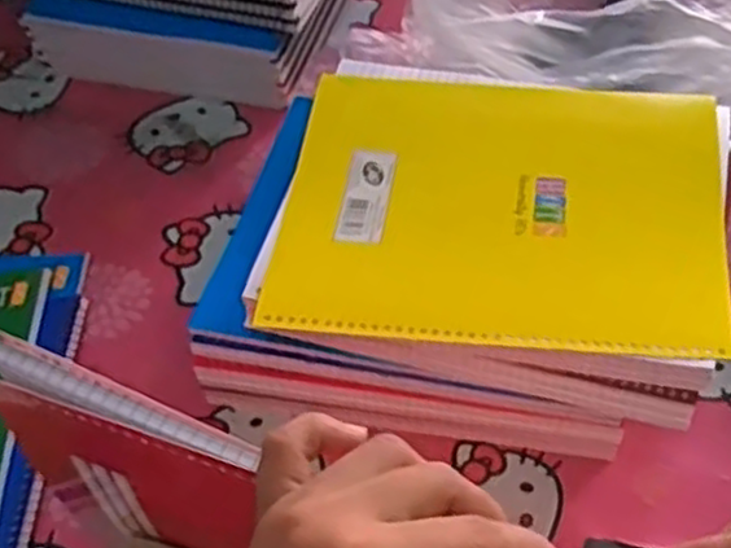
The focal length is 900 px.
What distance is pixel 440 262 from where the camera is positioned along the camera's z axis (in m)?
0.50

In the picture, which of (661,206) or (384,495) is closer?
(384,495)

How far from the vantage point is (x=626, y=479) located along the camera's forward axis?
503mm

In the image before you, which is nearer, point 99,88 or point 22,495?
point 22,495

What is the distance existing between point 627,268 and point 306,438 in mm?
259

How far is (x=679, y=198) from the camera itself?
506 millimetres

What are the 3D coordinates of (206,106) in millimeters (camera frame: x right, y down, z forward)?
(-121, -128, 730)

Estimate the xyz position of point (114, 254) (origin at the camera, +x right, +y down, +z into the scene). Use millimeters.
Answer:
(-171, -12, 643)

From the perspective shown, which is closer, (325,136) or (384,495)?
(384,495)

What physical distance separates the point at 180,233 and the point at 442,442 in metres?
0.25

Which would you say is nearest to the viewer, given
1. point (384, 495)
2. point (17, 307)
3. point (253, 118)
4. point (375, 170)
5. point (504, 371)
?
point (384, 495)

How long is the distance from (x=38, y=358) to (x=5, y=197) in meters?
0.36

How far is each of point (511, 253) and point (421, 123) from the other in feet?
0.37

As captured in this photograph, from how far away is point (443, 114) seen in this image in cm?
57.0

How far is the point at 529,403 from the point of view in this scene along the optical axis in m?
0.49

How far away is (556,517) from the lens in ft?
1.62

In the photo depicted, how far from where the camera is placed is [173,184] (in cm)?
68.1

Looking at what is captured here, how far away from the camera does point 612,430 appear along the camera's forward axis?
48.8 centimetres

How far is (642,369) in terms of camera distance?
0.45m

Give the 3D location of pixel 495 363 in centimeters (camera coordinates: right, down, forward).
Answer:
(7.0, 4.8, 47.5)

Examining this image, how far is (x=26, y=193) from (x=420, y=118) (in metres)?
0.30

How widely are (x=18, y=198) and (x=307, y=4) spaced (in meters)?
0.25

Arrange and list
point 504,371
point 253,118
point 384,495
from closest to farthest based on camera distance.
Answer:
point 384,495, point 504,371, point 253,118
